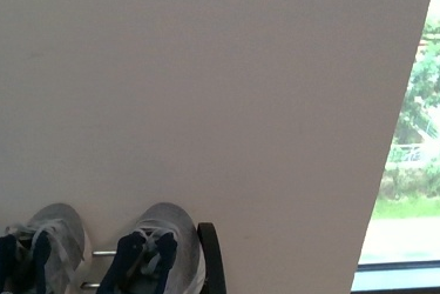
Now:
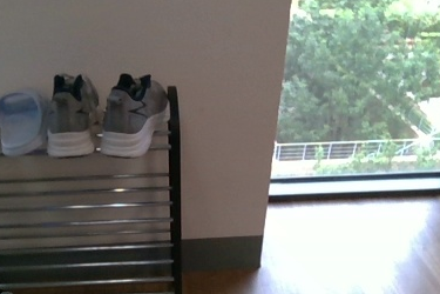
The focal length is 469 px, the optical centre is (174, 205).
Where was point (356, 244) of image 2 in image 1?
hidden
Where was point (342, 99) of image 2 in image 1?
hidden
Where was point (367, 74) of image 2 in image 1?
hidden
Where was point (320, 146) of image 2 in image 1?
hidden
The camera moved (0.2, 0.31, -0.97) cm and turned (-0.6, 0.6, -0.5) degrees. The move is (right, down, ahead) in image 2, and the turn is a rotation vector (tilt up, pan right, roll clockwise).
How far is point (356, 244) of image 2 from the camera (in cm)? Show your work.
Same point in image 1: hidden, so can't triangulate
Depth by eye ≈ 135.9 cm
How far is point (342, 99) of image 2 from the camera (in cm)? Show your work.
Same point in image 1: hidden, so can't triangulate
Depth by eye ≈ 145.0 cm
